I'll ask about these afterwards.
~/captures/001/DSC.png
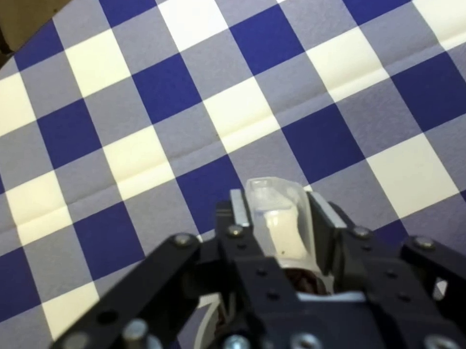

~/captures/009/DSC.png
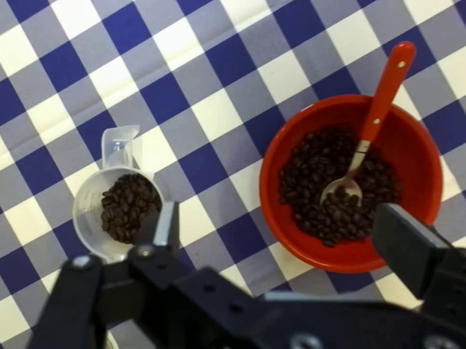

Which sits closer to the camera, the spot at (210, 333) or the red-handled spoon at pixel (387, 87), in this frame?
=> The spot at (210, 333)
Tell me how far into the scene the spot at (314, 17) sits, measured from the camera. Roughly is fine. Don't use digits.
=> Three hundred seventy-five millimetres
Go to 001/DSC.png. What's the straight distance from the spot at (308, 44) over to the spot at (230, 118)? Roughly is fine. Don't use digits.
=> Seventy-six millimetres
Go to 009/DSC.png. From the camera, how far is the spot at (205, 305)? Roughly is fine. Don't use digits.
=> Eighty-six millimetres
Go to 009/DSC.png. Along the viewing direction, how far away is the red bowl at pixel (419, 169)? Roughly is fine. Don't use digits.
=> Three hundred forty-five millimetres
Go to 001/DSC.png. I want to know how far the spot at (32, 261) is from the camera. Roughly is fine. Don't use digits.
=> Two hundred forty-eight millimetres
